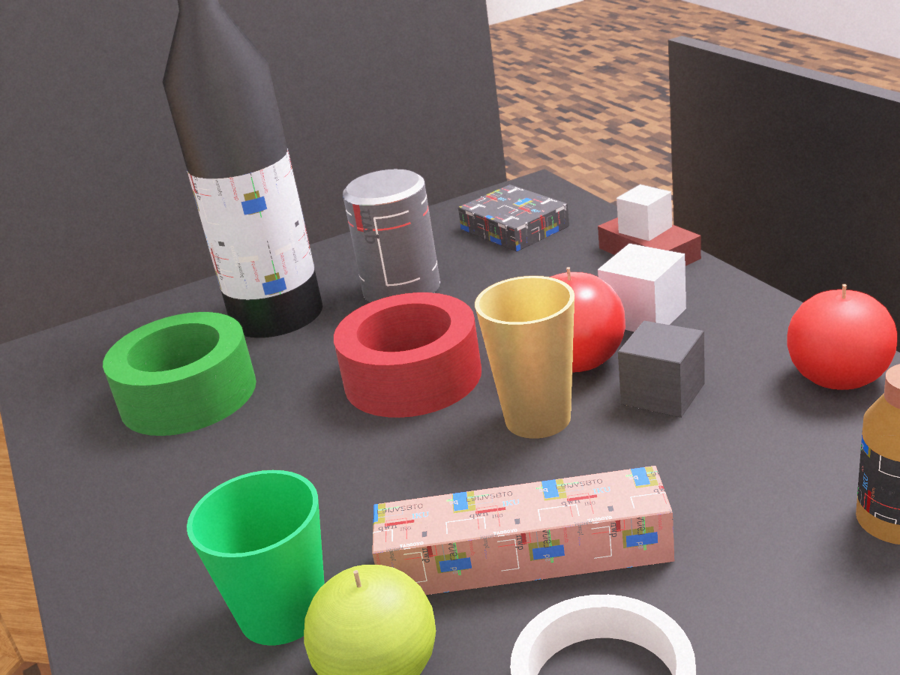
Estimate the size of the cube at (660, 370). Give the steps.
Real size ≈ 6.5 cm
Endpoints: (654, 411), (668, 324)
Size in pixels = √((668 - 654)² + (411 - 324)²) = 88 px
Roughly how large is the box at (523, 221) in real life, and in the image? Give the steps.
Real size ≈ 9.8 cm
Endpoints: (468, 203), (556, 232)
Size in pixels = √((556 - 468)² + (232 - 203)²) = 93 px
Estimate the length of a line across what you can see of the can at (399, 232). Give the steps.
Real size ≈ 7.2 cm
Endpoints: (352, 240), (431, 227)
Size in pixels = √((431 - 352)² + (240 - 227)²) = 80 px
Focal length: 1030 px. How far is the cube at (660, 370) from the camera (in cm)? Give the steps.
Distance = focal length × real size / size in pixels = 1030 × 6.5 / 88 = 76.1 cm
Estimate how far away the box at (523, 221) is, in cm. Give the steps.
Distance = focal length × real size / size in pixels = 1030 × 9.8 / 93 = 108.5 cm
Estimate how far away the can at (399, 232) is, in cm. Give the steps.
Distance = focal length × real size / size in pixels = 1030 × 7.2 / 80 = 92.7 cm
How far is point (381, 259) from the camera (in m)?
0.919
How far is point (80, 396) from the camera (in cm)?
88.7
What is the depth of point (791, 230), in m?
1.128
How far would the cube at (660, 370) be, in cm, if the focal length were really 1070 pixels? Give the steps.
Distance = focal length × real size / size in pixels = 1070 × 6.5 / 88 = 79.0 cm
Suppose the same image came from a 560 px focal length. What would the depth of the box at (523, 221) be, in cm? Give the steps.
Distance = focal length × real size / size in pixels = 560 × 9.8 / 93 = 59.0 cm
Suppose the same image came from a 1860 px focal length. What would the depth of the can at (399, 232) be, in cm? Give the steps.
Distance = focal length × real size / size in pixels = 1860 × 7.2 / 80 = 167.4 cm
